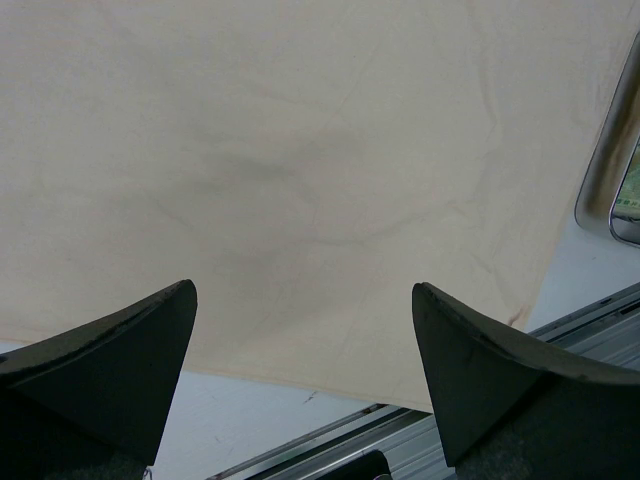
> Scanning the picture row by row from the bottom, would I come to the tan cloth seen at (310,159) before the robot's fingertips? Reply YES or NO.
NO
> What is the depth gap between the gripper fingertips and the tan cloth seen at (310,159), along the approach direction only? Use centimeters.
18 cm
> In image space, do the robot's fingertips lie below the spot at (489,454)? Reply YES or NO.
NO
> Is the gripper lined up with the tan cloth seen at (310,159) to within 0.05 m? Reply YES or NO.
NO
